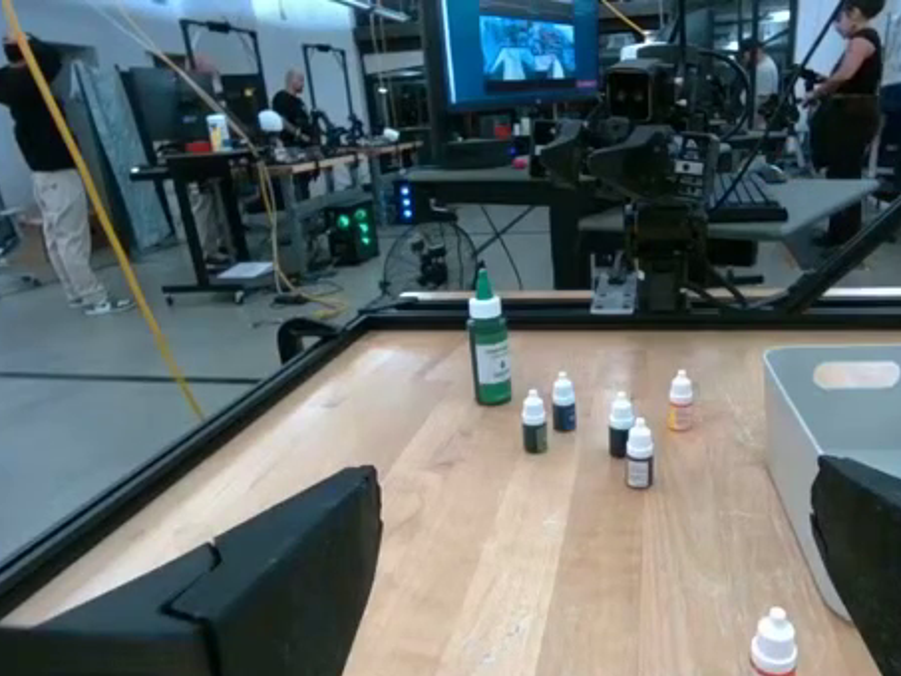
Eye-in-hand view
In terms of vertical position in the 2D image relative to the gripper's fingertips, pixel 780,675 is further down.
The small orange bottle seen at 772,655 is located 7.9 inches from the end effector's fingertips.
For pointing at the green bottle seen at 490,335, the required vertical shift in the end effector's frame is down.
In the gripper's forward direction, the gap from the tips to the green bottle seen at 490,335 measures 17.0 inches.
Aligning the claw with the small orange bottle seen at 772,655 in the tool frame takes 3.4 inches right and 5.7 inches down.
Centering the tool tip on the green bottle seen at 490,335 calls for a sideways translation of 1.9 inches left.
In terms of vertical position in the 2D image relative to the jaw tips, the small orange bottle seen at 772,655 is further down.
